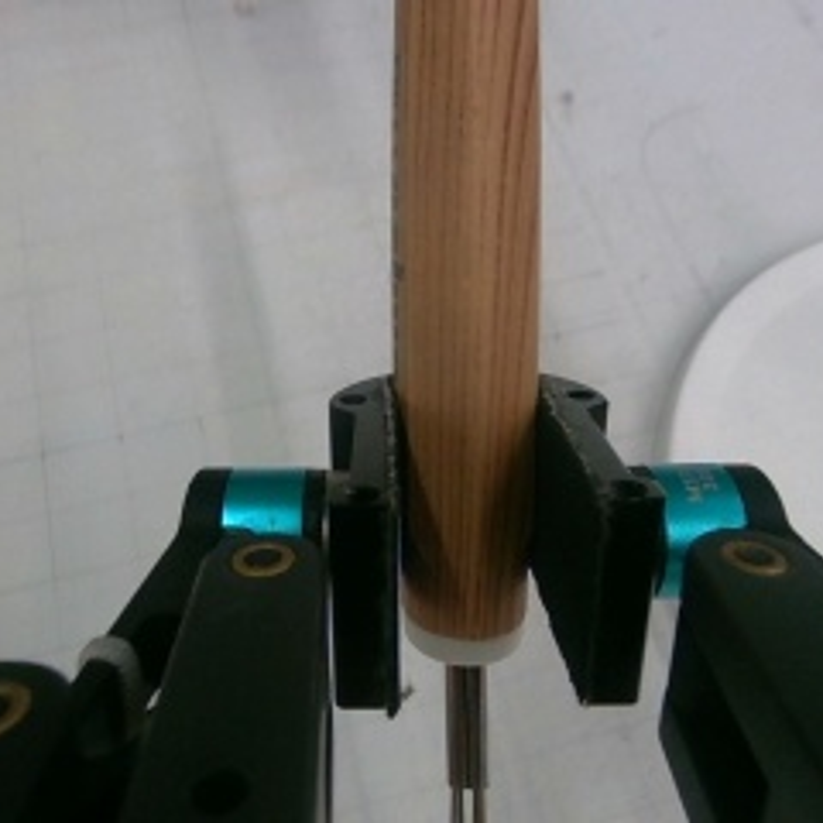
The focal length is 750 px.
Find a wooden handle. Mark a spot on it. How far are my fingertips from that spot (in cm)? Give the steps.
Where the fingertips would meet: at (442, 454), depth ~ 11.2 cm
Wooden handle: at (468, 42), depth ~ 7.7 cm
Ahead = object depth - fingertip depth = 7.7 - 11.2 = -3.5 cm
Right of the fingertips ~ 0.0 cm
Down from the fingertips ~ -4.5 cm
Distance = sqrt(ahead**2 + right**2 + down**2) = sqrt((-3.5)**2 + 0.0**2 + (-4.5)**2) = 5.7 cm
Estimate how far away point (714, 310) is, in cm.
25.2
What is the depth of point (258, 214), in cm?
26.4
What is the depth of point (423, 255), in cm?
8.1
